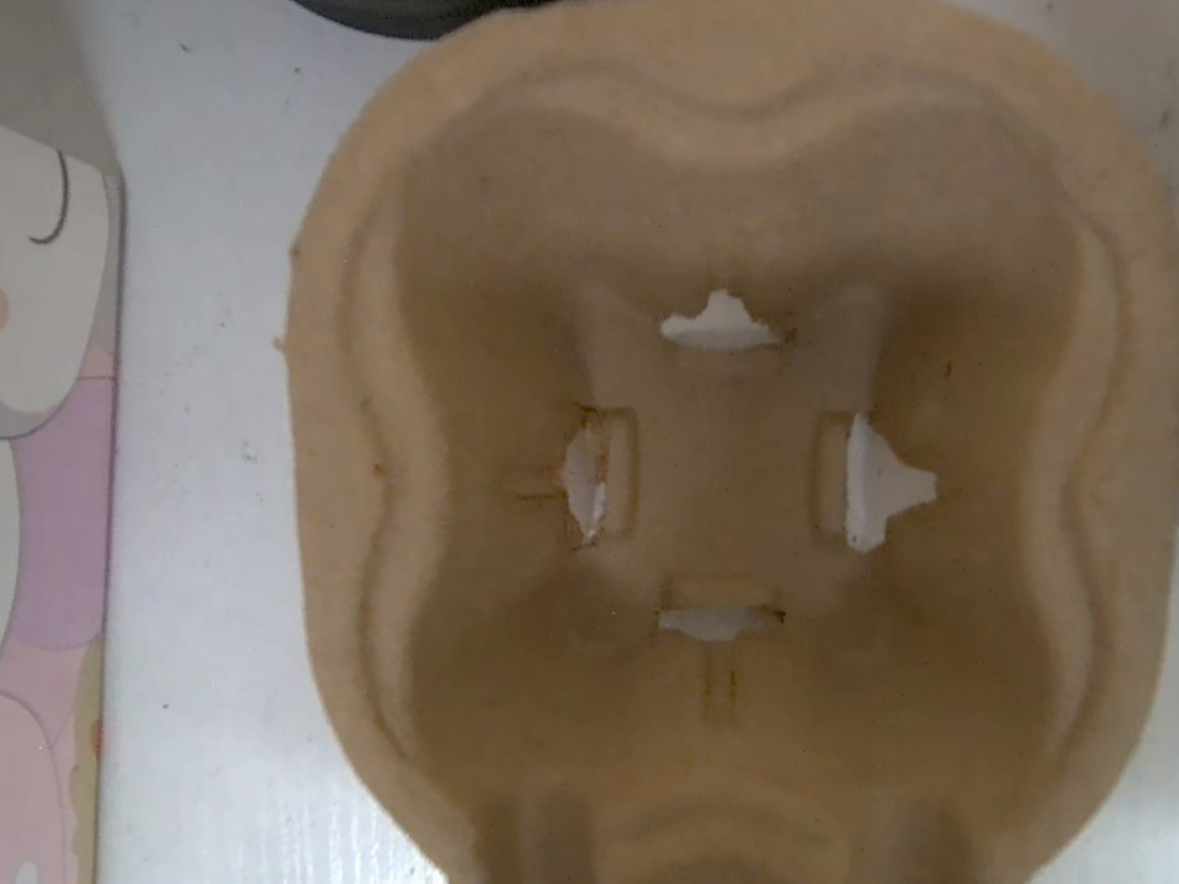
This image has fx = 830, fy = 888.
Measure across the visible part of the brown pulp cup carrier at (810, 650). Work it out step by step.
True span ≈ 10.3 cm
Edge pixels: (312, 655), (1161, 647)
Apparent span = √((1161 - 312)² + (655 - 647)²) = 849 px
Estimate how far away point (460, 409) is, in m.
0.108
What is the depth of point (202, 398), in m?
0.146
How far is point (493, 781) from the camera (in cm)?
11.1
